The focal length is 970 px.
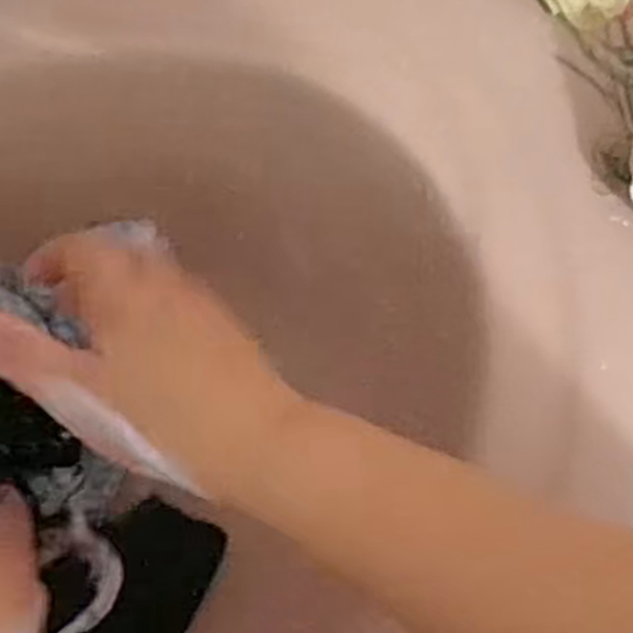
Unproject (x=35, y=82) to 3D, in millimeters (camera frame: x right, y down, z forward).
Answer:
(-116, -96, 427)

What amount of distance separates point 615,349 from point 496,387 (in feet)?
0.183

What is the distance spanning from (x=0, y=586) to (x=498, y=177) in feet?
0.846

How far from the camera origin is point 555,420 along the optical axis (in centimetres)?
41.6

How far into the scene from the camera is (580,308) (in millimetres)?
421

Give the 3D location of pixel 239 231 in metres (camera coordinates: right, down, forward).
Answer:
(-0.035, -0.038, 0.462)

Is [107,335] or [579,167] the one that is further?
[579,167]

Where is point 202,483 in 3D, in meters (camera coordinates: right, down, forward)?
(-0.039, 0.058, 0.337)

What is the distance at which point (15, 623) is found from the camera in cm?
34.0

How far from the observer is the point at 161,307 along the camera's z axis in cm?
37.1

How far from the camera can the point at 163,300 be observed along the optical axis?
374mm

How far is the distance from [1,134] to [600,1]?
26.3 centimetres

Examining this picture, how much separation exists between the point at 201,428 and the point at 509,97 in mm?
199

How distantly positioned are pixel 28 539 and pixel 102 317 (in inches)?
3.81

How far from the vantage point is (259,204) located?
1.492ft

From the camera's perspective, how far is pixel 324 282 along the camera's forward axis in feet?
1.491

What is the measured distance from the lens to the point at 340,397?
0.457 metres

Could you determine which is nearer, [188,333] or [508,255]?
[188,333]

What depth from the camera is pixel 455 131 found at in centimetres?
42.6

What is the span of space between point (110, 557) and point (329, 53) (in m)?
0.238

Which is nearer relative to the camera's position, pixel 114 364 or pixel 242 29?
pixel 114 364
